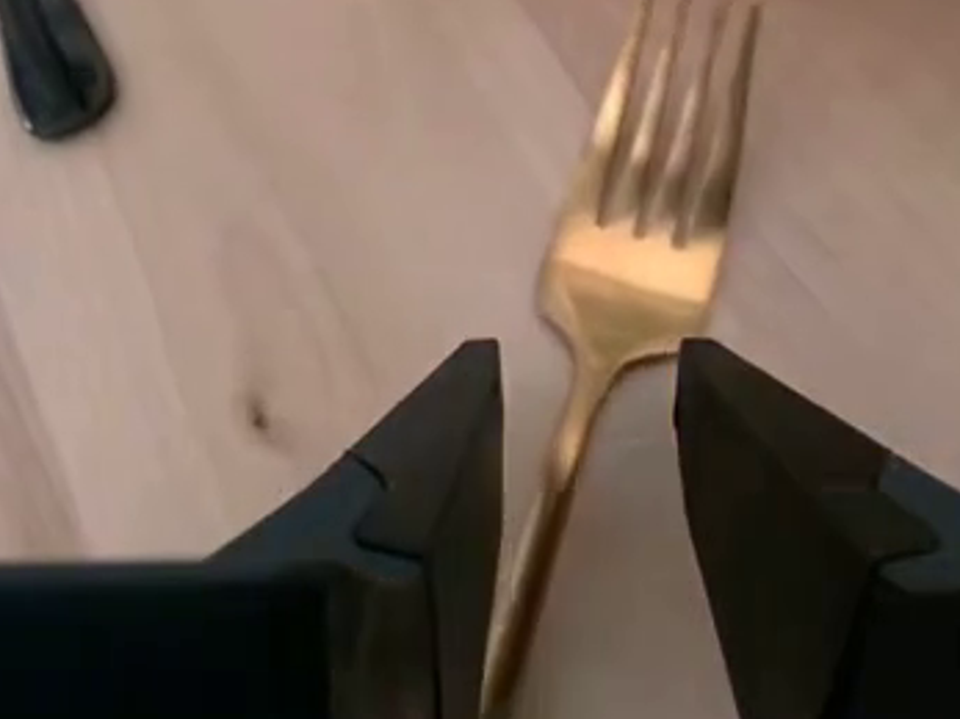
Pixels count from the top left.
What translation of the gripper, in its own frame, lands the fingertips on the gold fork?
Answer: right by 0.3 in; up by 0.3 in; forward by 0.8 in
